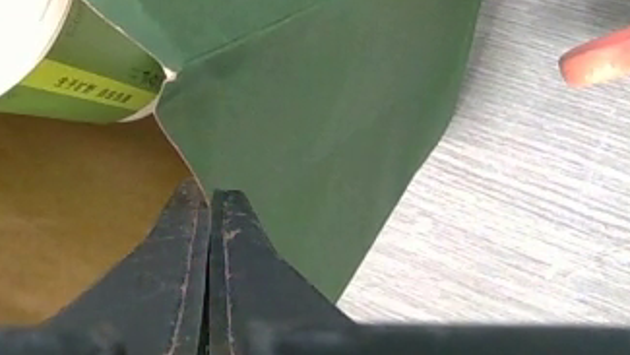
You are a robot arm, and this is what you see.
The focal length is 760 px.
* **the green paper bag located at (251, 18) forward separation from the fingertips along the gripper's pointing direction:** 0.021 metres.
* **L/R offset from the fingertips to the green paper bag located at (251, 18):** 0.008 metres right.
